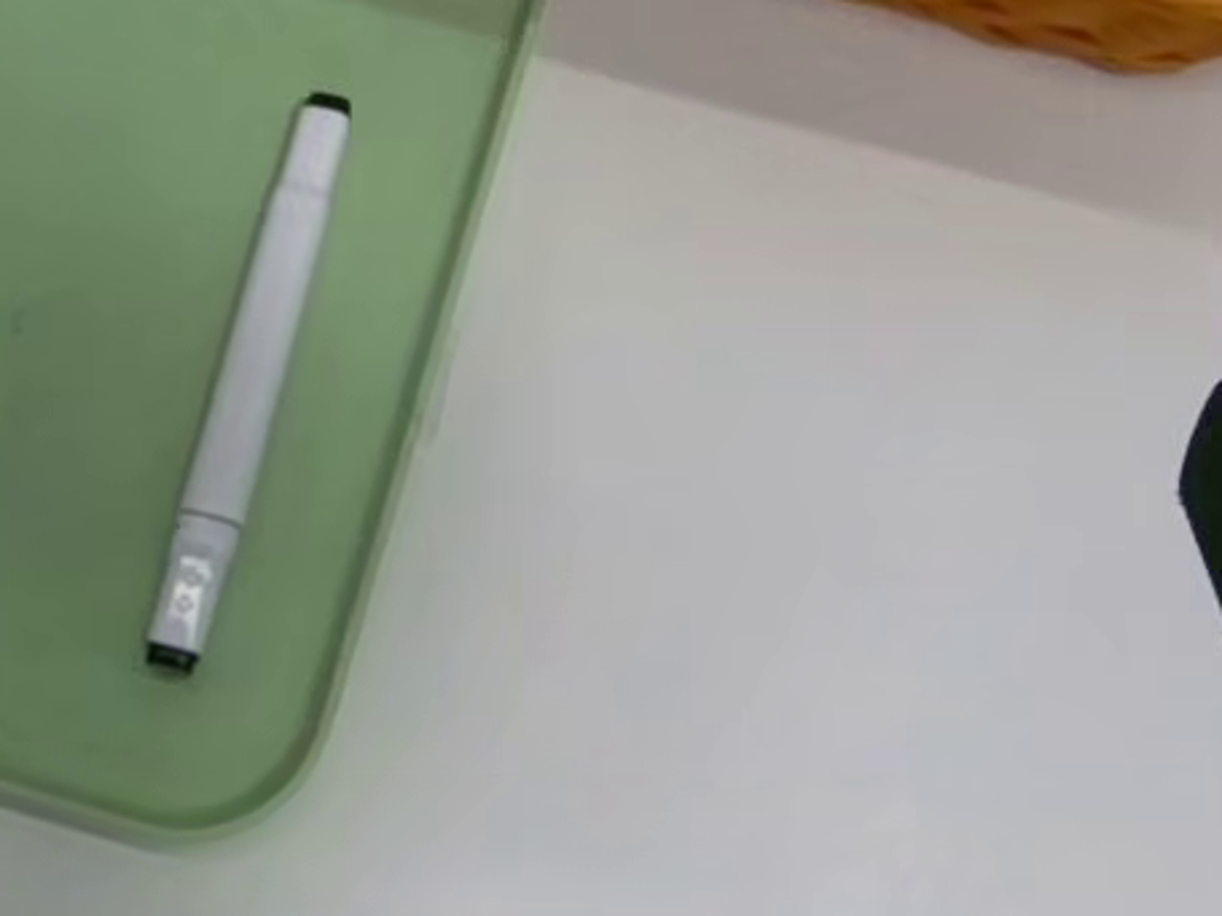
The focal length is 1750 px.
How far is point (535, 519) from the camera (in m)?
0.436
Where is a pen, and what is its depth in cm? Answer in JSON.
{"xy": [226, 460], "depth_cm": 42.2}
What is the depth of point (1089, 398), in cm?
44.6
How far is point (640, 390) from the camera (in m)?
0.445
